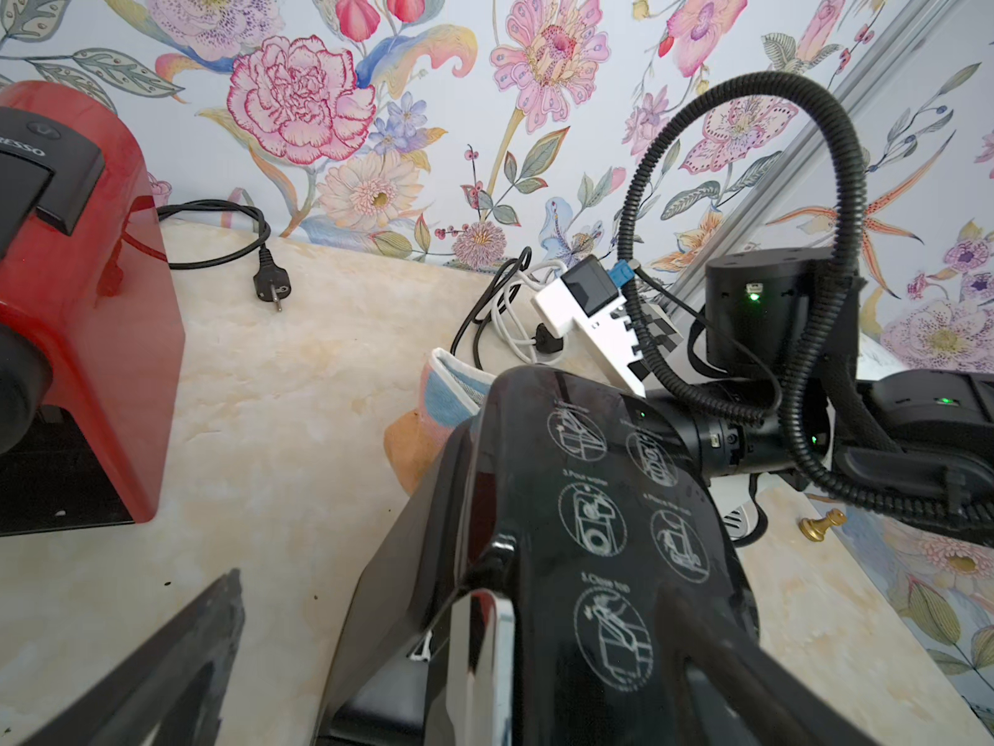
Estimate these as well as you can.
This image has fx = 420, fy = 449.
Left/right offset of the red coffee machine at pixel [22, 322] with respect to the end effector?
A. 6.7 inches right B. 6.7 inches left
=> B.
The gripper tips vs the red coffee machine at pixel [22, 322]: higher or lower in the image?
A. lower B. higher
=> A.
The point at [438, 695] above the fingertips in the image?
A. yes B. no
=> B.
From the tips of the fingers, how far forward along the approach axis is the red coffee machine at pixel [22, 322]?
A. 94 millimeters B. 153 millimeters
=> A.
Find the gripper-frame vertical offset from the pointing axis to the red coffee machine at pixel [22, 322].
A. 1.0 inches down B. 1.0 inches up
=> B.
